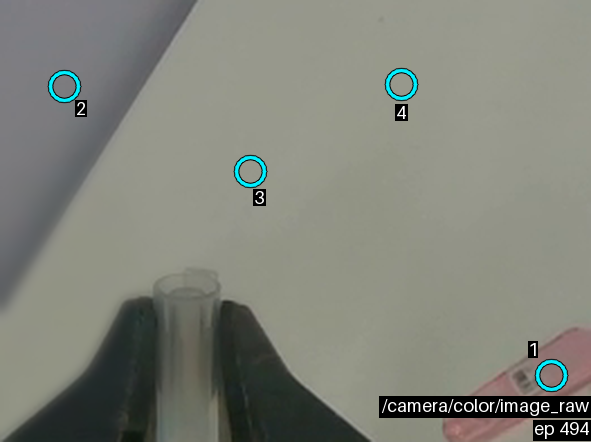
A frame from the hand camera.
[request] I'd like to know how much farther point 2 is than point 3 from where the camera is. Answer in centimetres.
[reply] 14.5
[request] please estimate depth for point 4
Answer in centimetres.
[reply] 64.3
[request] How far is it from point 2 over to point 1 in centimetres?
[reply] 56.1
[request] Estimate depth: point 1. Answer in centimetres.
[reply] 43.5
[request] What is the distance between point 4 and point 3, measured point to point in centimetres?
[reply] 13.2
